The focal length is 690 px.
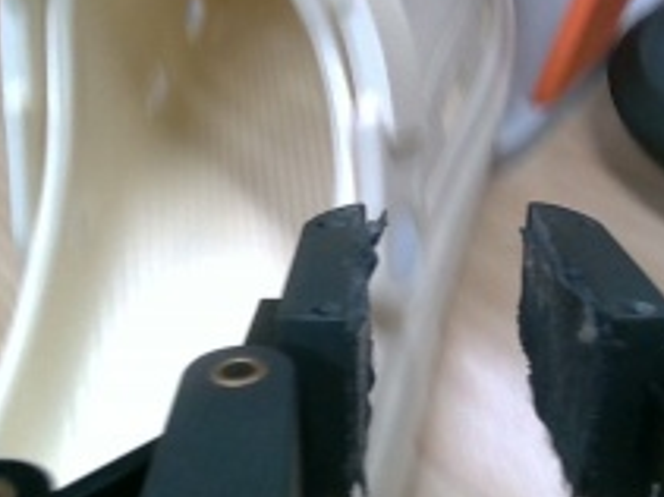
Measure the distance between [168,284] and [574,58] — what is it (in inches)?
5.66

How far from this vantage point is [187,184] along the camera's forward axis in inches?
9.01

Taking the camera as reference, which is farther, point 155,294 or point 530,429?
point 155,294

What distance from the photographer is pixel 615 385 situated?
7.3cm

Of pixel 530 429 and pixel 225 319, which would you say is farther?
pixel 225 319

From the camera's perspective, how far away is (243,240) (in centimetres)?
21.8

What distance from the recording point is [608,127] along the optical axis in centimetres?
21.7

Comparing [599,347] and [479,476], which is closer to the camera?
[599,347]

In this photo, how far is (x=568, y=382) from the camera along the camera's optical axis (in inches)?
3.21

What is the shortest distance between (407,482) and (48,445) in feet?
0.330

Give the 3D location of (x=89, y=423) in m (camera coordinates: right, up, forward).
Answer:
(-0.067, -0.049, 0.198)

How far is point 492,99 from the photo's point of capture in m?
0.206

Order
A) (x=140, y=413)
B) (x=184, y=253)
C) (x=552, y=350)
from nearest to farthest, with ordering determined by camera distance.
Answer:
(x=552, y=350) → (x=140, y=413) → (x=184, y=253)

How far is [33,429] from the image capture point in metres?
0.199

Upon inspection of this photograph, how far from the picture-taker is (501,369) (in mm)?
180

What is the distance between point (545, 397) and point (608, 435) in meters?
0.017

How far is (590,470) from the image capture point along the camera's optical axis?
0.253 ft

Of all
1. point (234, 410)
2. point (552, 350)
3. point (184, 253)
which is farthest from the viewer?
point (184, 253)

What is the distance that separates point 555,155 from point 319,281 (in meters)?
0.154

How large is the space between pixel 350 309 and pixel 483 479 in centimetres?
10.6

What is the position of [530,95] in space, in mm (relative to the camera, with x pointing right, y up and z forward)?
(64, 49, 215)

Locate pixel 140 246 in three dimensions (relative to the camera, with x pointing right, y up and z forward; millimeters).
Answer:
(-60, 1, 220)

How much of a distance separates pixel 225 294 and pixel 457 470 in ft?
0.283
